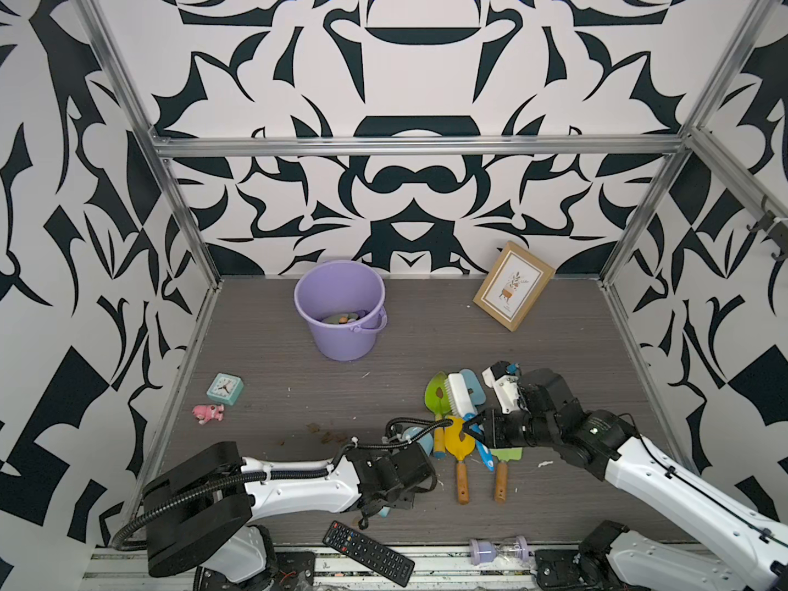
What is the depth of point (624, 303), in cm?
122.1
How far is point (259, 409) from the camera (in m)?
0.971
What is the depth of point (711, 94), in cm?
84.5
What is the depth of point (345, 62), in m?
0.821
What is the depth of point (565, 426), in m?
0.600
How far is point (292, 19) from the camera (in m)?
0.765
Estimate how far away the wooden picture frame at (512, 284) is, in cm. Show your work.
Edge pixels: (490, 316), (533, 253)
True size ~ 19.7 cm
Size in pixels = sqrt((533 - 490)**2 + (316 - 253)**2) = 76 px
Focal length ~ 420 px
Depth = focal length * true size / size in pixels = 420 * 19.7 / 76 = 108.9 cm
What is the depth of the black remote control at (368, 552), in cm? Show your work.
Edge pixels: (327, 529), (410, 576)
True size ~ 17.5 cm
Size in pixels = sqrt((410 - 327)**2 + (576 - 529)**2) = 95 px
Depth = focal length * true size / size in pixels = 420 * 17.5 / 95 = 77.4 cm
